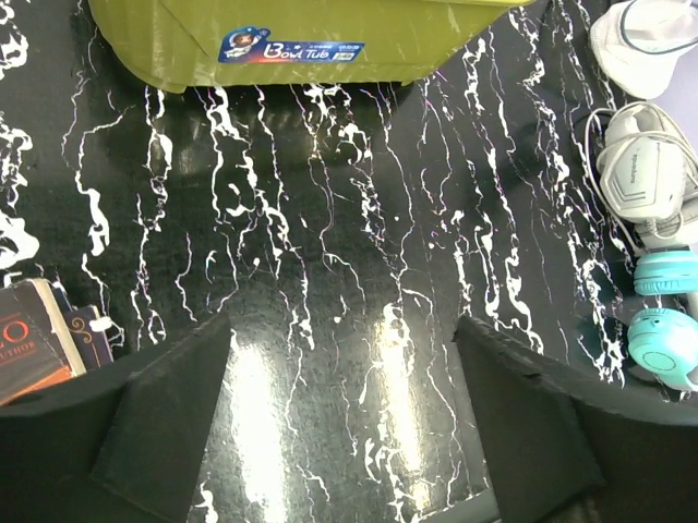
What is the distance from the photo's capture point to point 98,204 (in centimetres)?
32.7

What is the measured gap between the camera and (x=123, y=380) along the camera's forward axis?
83 mm

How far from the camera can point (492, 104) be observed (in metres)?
0.541

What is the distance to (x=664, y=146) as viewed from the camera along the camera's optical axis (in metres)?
0.526

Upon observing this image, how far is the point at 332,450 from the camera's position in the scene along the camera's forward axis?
0.368 m

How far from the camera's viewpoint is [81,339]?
0.870 feet

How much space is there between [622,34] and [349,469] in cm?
68.9

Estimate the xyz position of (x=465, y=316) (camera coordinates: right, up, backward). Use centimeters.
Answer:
(12.3, -5.5, -45.6)

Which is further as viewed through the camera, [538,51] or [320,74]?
[538,51]

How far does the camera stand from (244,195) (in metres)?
0.379

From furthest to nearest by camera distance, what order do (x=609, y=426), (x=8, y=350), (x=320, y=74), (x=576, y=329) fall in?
1. (x=576, y=329)
2. (x=320, y=74)
3. (x=8, y=350)
4. (x=609, y=426)

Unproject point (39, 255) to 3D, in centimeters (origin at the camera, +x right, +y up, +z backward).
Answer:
(-22.5, 0.7, -30.5)

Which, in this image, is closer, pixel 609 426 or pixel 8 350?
pixel 609 426

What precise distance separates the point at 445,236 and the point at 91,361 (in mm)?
347

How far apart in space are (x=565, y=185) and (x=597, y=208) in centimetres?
6.5

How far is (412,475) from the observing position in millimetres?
395

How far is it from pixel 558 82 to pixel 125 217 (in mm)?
600

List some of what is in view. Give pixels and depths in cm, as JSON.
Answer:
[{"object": "bare table", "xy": [344, 437], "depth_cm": 37.4}]
